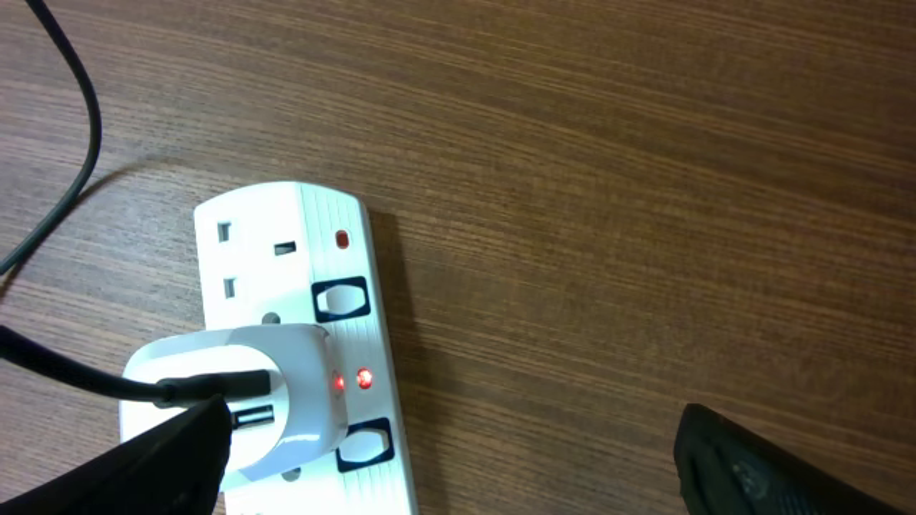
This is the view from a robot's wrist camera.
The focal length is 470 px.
Is the white plug adapter at (311, 391) to your left, gripper-wise? Yes or no?
yes
gripper has to go right for the strip at (302, 258)? Yes or no?
no
Need the left-right offset of the red light at (365, 378) wrt the fingertips. Reply in plain English.
Estimate: 3.3 cm to the left.
How far ahead of the fingertips, in the direction they point, is the red light at (365, 378)? Reply in plain English.
6.7 cm from the fingertips.
how far is the white plug adapter at (311, 391) in front of gripper along the direction its pointing
Reply in plain English.
4.0 cm forward.
